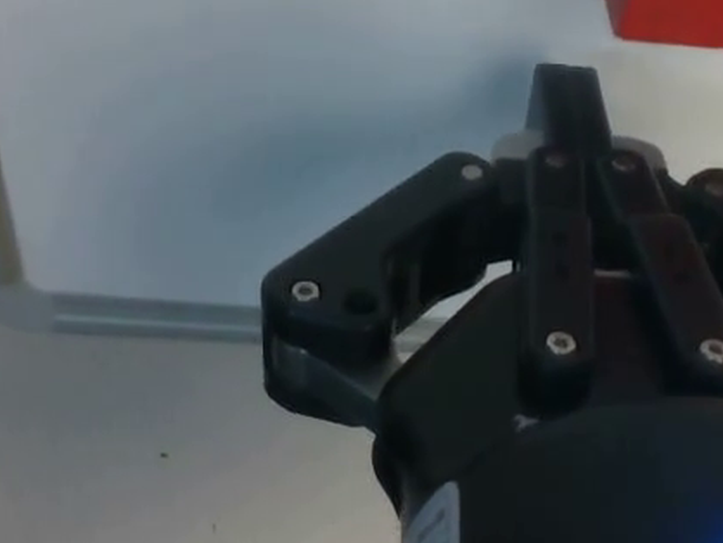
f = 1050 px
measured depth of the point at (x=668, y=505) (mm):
108
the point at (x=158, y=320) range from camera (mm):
348
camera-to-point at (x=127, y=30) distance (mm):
275
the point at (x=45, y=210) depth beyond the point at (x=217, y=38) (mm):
44
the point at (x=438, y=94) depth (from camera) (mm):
283
